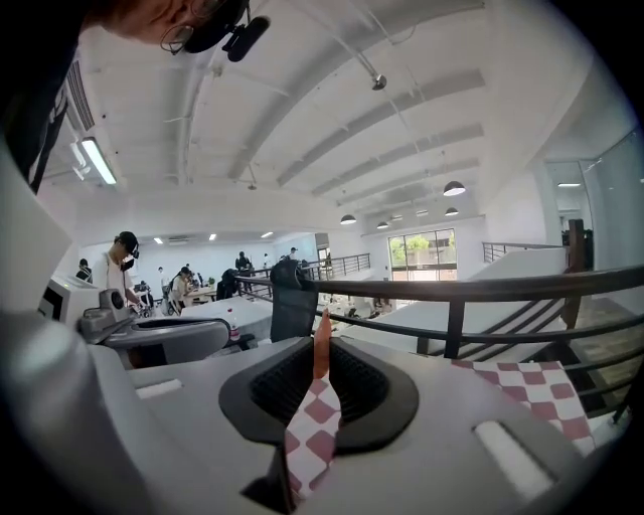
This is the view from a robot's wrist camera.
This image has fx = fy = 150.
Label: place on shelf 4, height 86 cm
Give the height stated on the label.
86 cm
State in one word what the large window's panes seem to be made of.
glass
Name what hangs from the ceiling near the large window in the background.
dome-shaped pendant lamps
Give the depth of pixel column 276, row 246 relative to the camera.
about 5.44 m
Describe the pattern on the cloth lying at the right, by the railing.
red and white checks
